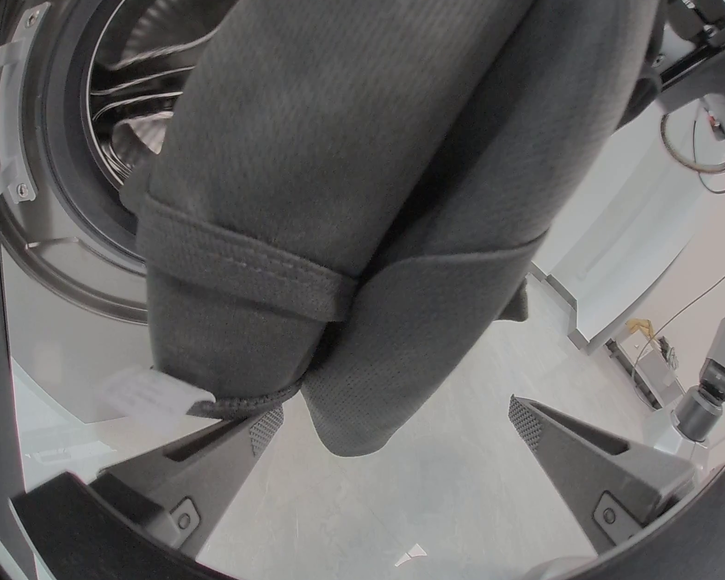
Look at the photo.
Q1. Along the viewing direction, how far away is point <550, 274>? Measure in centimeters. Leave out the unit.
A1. 196.5

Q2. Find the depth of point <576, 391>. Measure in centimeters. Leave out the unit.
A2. 87.0

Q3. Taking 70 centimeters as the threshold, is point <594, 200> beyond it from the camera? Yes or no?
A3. yes

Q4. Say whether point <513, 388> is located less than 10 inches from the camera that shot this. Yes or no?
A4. no

